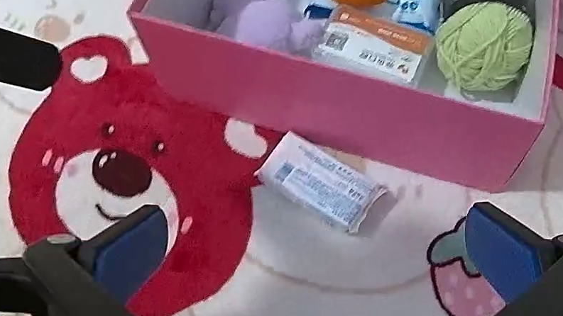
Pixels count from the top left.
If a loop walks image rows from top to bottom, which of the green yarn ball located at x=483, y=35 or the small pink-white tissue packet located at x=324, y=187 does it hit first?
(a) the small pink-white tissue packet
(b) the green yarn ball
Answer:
b
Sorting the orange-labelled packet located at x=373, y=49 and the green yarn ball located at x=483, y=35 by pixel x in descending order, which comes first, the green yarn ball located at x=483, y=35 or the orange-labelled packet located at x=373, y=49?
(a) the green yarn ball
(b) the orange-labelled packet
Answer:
a
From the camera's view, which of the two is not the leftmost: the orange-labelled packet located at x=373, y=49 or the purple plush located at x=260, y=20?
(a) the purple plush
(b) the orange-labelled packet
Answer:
b
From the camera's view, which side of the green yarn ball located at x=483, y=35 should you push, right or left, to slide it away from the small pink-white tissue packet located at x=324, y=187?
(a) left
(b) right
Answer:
a
